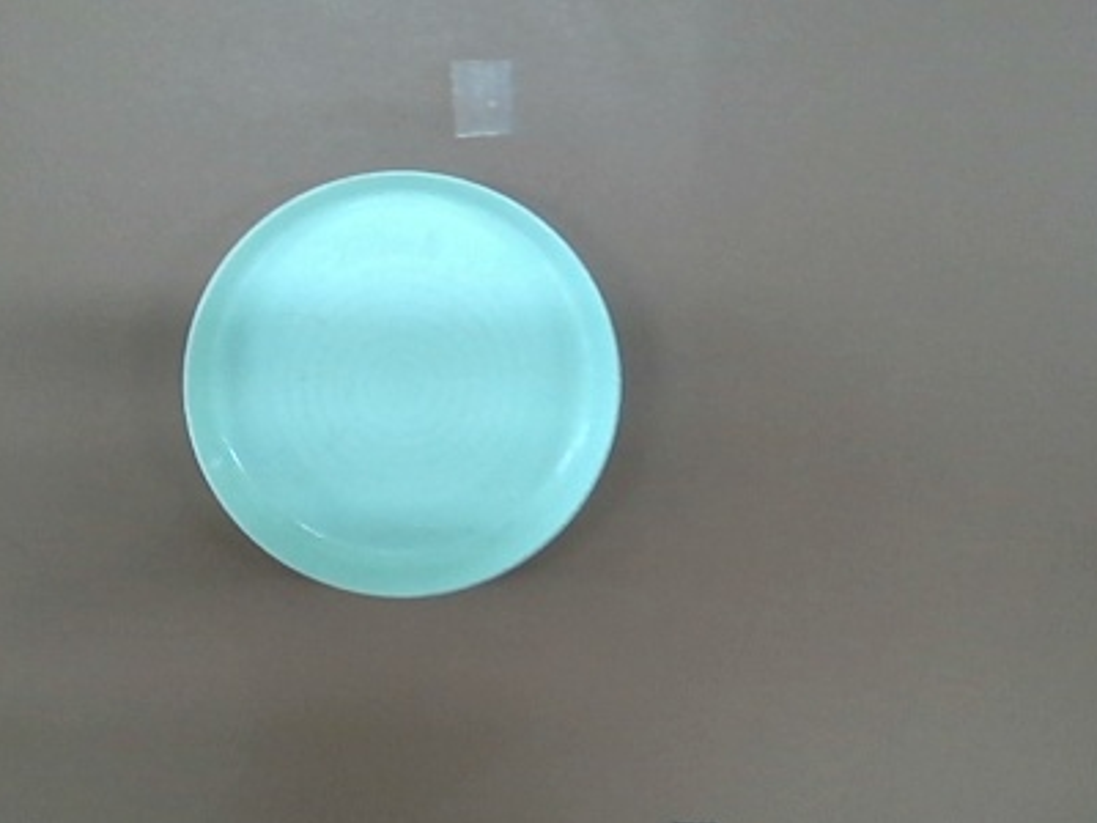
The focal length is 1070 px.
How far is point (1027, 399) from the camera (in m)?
0.48
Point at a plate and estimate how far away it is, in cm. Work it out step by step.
Pixel: (404, 366)
Edges: (185, 385), (618, 385)
Apparent span = 618 - 185 = 433 px
Physical span ≈ 18.5 cm
Distance from the camera = focal length * physical span / apparent span = 1070 * 18.5 / 433 = 45.7 cm
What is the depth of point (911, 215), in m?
0.45
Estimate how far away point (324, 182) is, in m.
0.44
